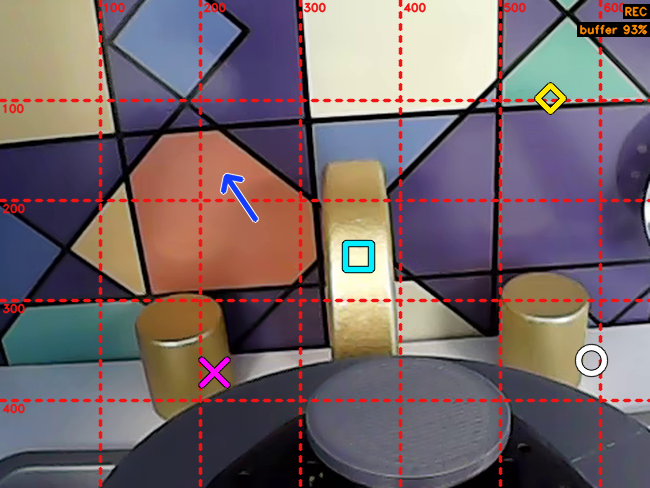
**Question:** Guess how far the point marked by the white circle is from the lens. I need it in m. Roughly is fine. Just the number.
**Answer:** 0.30

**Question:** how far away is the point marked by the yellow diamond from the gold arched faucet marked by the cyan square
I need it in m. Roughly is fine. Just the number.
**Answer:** 0.10

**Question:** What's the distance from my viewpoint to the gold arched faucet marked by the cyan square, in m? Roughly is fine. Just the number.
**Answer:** 0.22

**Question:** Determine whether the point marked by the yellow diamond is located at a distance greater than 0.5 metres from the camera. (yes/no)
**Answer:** No

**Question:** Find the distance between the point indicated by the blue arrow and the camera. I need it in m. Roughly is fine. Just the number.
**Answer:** 0.30

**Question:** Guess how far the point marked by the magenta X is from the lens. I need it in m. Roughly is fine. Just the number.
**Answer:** 0.29

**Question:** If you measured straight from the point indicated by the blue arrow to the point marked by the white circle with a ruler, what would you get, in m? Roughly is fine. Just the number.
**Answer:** 0.14

